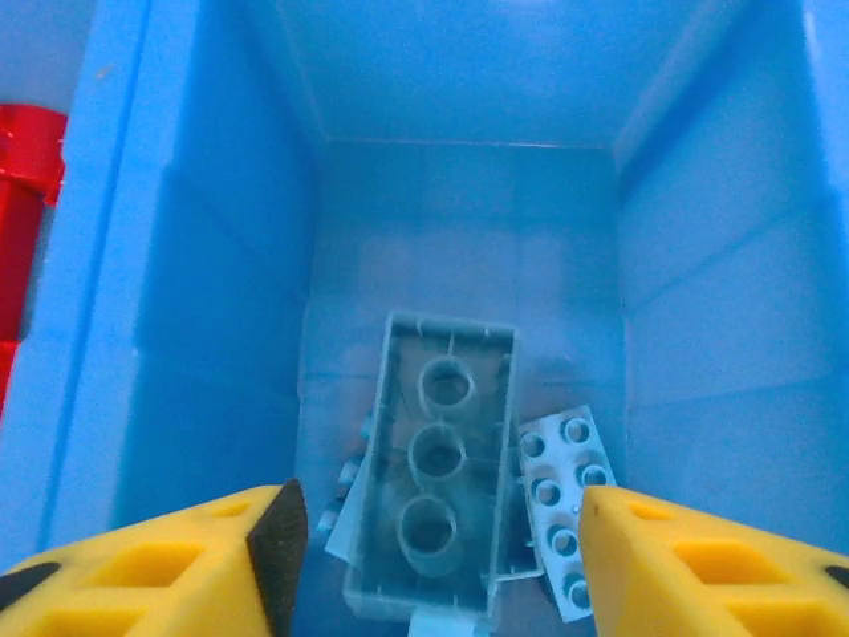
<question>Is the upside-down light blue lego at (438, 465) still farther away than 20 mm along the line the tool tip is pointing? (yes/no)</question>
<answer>yes</answer>
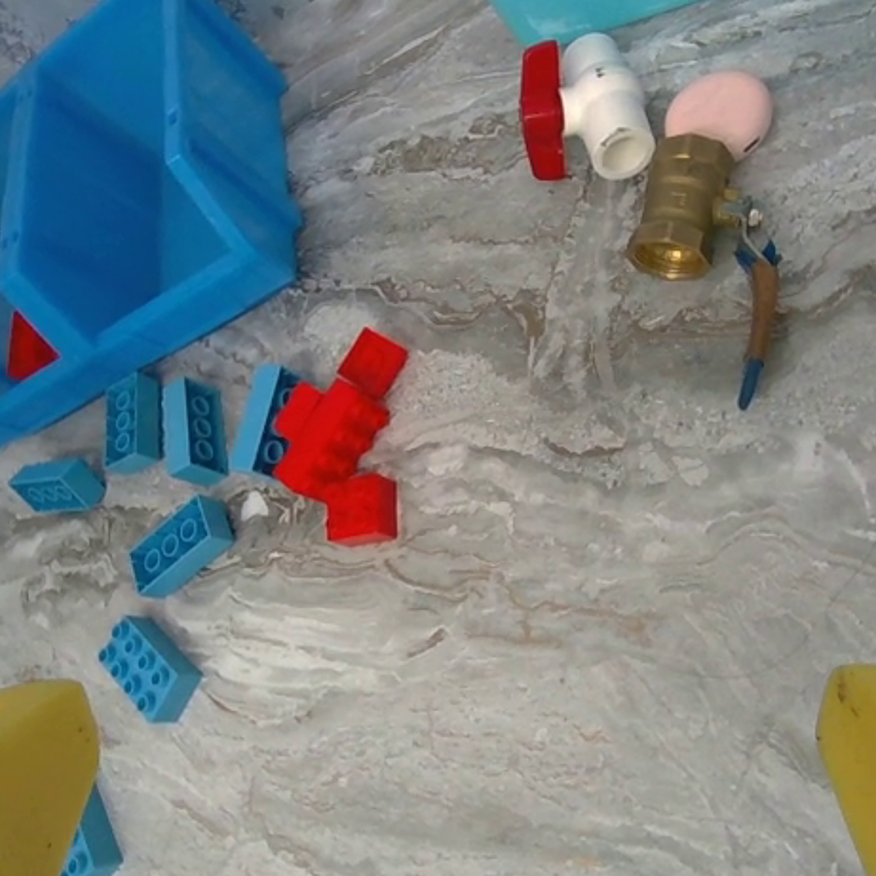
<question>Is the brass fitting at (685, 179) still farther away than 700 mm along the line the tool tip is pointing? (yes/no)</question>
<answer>no</answer>
